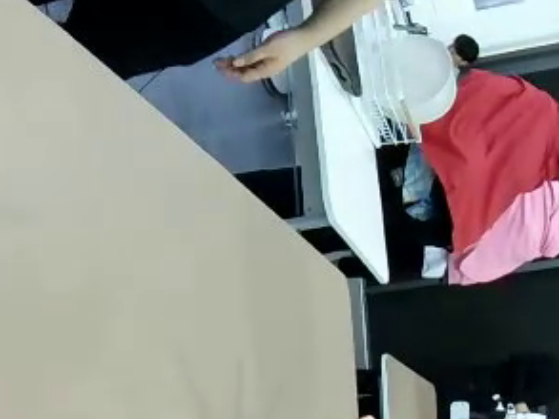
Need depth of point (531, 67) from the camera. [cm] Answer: It's roughly 417.5 centimetres from the lens.
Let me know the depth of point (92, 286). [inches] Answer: Approximately 21.1 inches.
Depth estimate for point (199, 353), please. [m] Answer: The camera is 0.693 metres from point (199, 353).
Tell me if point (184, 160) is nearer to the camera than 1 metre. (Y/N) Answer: Y
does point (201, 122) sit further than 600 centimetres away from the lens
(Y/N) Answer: N
